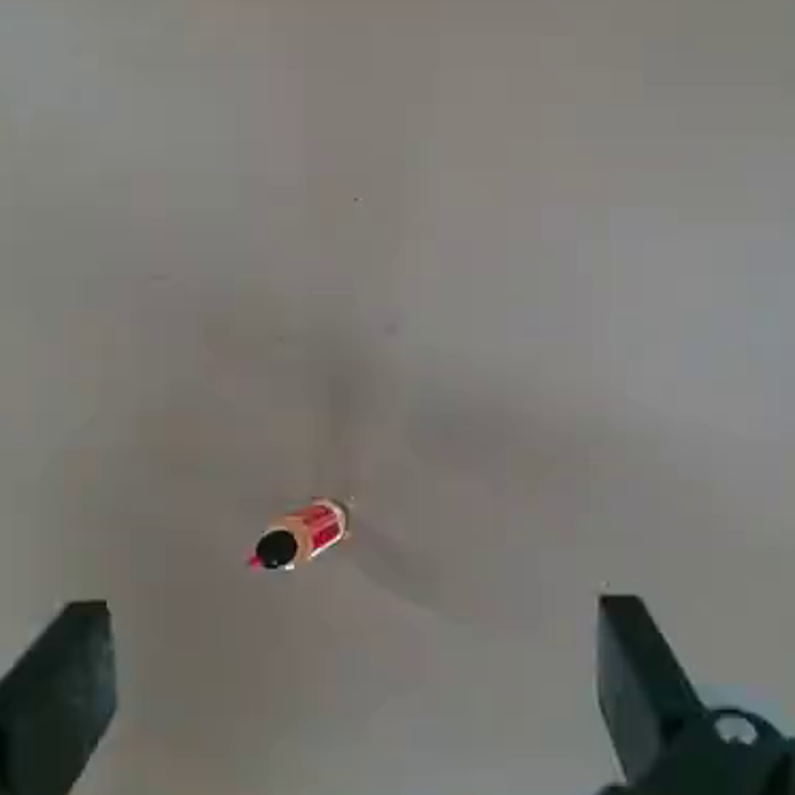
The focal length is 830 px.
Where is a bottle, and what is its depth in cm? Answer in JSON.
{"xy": [307, 531], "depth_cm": 54.3}
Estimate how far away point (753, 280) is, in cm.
54.9
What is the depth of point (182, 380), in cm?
65.3
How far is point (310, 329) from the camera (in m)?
0.63
